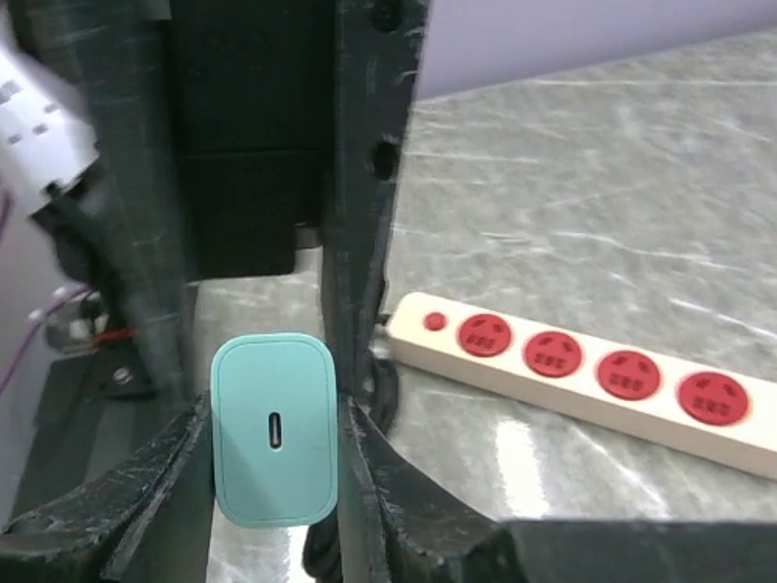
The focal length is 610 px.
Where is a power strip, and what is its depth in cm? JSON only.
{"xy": [707, 412], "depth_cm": 34.2}
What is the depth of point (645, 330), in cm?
41.8
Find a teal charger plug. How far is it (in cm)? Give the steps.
Location: (275, 425)
Edges: (274, 335), (274, 527)
Apparent size = 527 − 335 = 192 px
True size ≈ 4.2 cm
Distance from the camera = focal length × true size ÷ apparent size = 610 × 4.2 ÷ 192 = 13.3 cm
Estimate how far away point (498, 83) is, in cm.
68.6
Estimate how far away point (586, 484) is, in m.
0.364
